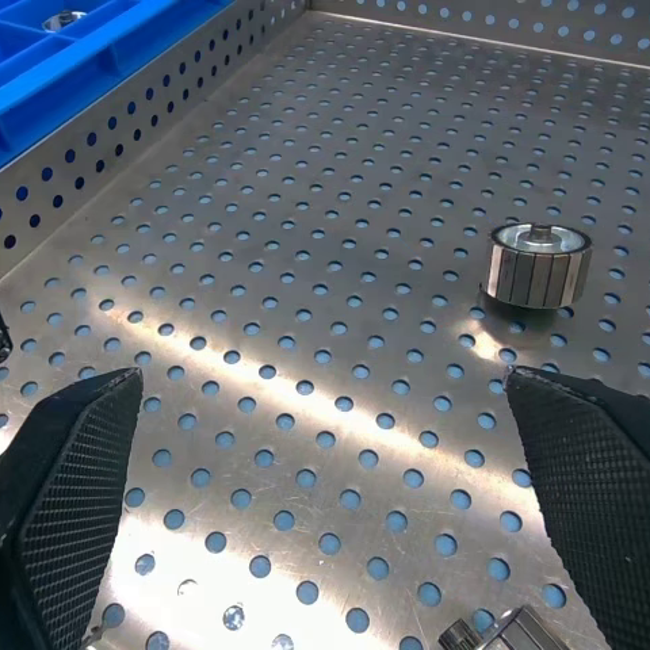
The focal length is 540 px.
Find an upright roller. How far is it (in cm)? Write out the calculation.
Position in the image: (539, 264)
Endpoints: (532, 309), (544, 225)
Size in pixels = √((544 − 532)² + (309 − 225)²) = 85 px
Real size ≈ 3.6 cm
Depth = focal length × real size / size in pixels = 540 × 3.6 / 85 = 22.9 cm
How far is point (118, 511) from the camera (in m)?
0.09
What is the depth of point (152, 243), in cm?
27.6
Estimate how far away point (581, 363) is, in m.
0.22
